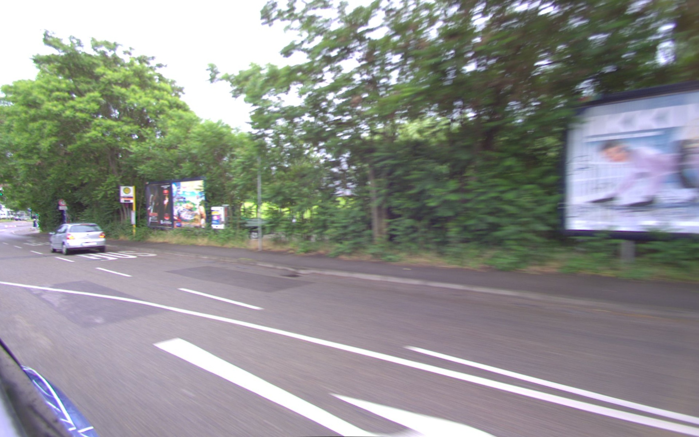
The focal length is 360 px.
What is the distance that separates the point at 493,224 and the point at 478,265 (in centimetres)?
101

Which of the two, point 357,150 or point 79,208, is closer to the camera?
point 357,150

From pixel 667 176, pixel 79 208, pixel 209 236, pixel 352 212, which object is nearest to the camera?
pixel 667 176

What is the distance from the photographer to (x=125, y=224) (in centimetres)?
2408

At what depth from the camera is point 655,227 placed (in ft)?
22.6

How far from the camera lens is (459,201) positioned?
27.5ft

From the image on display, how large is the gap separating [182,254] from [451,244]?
11781mm

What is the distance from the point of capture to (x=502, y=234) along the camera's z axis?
8.83 m

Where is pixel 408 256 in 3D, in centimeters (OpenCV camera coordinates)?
(177, 106, 996)

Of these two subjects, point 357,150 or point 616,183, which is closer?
point 616,183

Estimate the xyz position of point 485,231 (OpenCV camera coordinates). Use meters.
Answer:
(3.30, 0.32, 8.49)

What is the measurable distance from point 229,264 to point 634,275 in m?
11.1

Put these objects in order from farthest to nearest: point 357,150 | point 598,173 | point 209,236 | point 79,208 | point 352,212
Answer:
point 79,208 > point 209,236 > point 352,212 > point 357,150 > point 598,173

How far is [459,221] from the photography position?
958 cm

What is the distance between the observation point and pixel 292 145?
548 inches

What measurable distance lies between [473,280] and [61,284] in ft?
33.7

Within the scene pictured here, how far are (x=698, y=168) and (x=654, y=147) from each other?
0.75 metres

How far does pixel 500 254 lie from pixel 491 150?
8.56ft

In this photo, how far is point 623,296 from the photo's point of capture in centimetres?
715

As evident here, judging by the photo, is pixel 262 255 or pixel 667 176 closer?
pixel 667 176

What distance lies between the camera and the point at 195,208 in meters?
18.9

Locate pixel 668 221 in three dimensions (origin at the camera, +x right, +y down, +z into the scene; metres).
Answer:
(6.05, 0.08, 6.78)

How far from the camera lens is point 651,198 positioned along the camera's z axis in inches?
272
